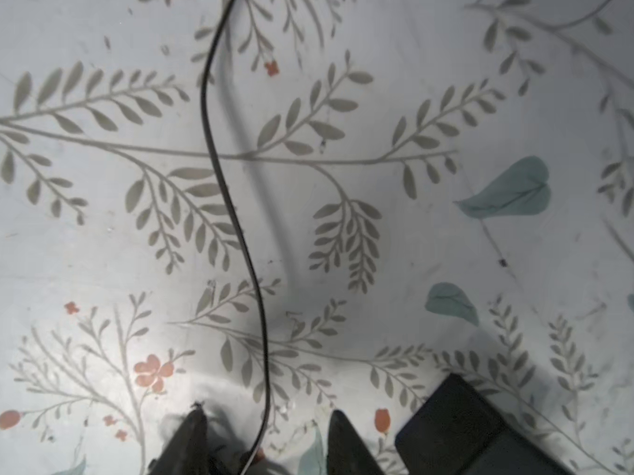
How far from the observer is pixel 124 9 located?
0.261 ft

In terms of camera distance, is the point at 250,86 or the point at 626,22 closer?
the point at 250,86

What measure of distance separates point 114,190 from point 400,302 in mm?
98

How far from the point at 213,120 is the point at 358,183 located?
4.8cm

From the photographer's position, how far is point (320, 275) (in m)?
0.106

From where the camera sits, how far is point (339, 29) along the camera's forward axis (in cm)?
9.4

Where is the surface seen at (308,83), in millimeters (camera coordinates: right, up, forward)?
(-3, 42, 94)

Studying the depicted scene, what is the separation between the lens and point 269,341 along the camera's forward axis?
106 millimetres

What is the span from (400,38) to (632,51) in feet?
0.243

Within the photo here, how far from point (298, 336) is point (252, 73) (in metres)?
0.079

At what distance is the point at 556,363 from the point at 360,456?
0.099 meters

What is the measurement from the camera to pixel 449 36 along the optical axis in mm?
102

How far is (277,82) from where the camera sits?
92 millimetres

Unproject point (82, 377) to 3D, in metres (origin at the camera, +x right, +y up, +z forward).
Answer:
(-0.078, -0.044, 0.093)

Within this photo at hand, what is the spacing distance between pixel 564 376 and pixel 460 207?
79mm

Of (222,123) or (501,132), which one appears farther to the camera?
(501,132)

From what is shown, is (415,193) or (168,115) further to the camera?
(415,193)

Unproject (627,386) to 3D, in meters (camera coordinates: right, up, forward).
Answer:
(0.120, -0.055, 0.144)

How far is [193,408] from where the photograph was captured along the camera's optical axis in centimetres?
10.4

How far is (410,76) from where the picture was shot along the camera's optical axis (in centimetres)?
10.1

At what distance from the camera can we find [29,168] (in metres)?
0.080
